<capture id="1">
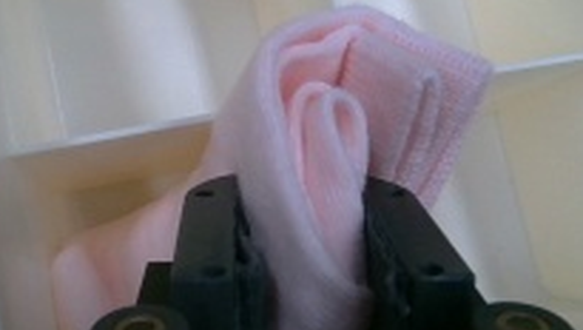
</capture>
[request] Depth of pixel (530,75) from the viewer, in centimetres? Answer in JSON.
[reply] {"answer_cm": 14.1}
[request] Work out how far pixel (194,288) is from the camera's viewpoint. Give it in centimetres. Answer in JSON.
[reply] {"answer_cm": 7.0}
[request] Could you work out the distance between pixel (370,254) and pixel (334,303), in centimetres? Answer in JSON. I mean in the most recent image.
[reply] {"answer_cm": 0.8}
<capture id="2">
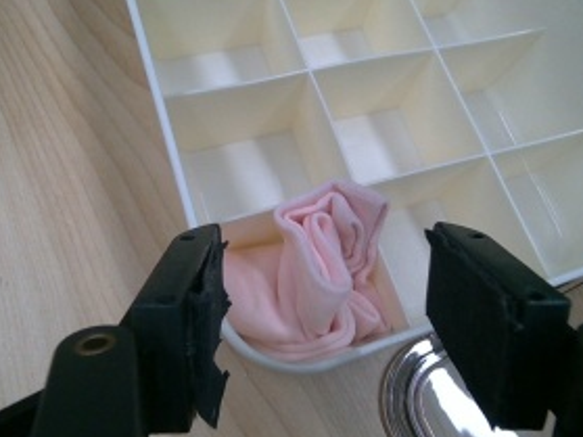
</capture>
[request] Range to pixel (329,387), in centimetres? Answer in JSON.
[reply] {"answer_cm": 20.2}
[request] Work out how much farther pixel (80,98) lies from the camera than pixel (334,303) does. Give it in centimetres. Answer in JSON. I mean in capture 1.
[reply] {"answer_cm": 6.7}
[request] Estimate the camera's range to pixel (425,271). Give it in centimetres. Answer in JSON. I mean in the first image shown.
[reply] {"answer_cm": 7.4}
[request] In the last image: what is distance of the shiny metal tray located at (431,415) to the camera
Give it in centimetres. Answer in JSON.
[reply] {"answer_cm": 20.2}
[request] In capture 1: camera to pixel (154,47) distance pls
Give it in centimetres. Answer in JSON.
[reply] {"answer_cm": 15.9}
